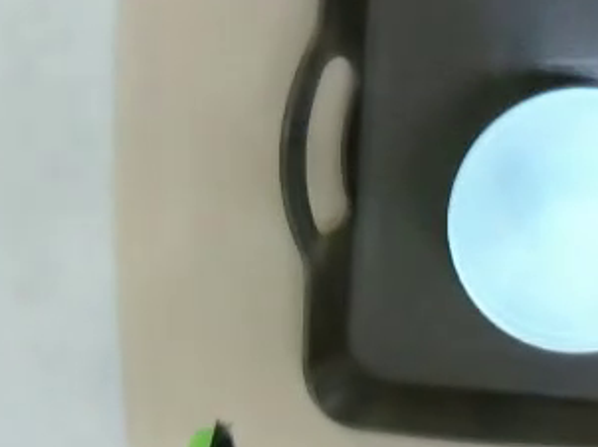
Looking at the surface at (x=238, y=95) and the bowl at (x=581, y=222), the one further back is the surface at (x=238, y=95).
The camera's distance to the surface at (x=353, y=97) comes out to 33.4 centimeters.
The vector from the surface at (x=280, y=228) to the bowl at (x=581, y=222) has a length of 14.5 centimeters.
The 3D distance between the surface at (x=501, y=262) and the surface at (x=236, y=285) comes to 13.6 centimeters.
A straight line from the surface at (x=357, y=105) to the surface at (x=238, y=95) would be 5.7 centimeters long.
